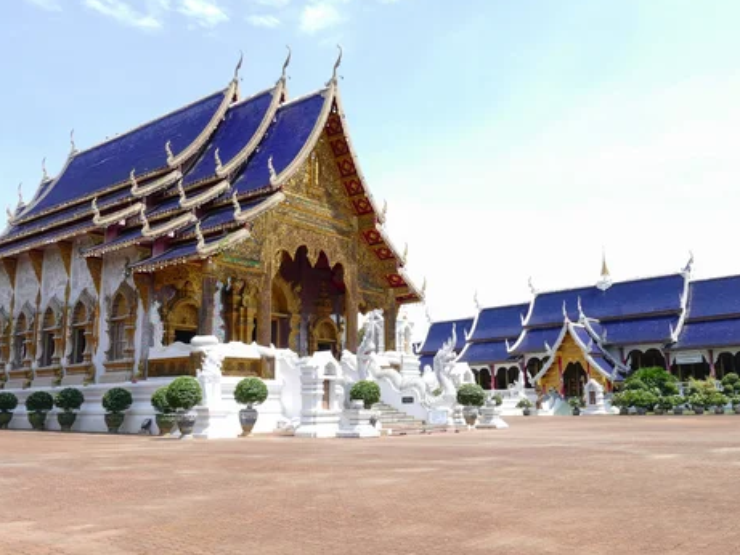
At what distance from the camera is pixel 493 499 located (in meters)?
6.03

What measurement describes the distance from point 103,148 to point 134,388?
14426 millimetres

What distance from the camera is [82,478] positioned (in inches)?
310

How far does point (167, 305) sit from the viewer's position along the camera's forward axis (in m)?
19.0

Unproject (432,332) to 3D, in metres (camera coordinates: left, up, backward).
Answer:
(-4.64, -4.09, -52.45)

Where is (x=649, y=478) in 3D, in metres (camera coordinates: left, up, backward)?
(-2.90, -2.09, -7.25)

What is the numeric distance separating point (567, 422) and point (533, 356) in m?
18.6

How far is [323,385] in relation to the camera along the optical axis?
1599cm

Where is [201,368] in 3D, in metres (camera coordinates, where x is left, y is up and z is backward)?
(3.91, -2.11, -16.74)

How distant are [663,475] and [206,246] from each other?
12.5 meters

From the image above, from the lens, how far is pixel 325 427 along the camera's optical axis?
50.0 ft

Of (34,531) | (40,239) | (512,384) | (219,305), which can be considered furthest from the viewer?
(512,384)

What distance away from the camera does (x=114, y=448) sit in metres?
12.7

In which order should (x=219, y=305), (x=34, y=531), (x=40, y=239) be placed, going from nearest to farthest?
(x=34, y=531)
(x=219, y=305)
(x=40, y=239)

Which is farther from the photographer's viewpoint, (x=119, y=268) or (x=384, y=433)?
(x=119, y=268)

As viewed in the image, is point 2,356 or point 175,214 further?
point 2,356

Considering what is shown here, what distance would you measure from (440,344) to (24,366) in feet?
103

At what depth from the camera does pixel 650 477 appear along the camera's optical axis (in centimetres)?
738

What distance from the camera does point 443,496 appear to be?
6256 millimetres

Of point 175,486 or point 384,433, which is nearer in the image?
point 175,486

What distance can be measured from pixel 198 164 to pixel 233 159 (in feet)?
8.09

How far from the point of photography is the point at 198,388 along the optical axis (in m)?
15.2

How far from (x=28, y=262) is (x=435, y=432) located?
15574mm
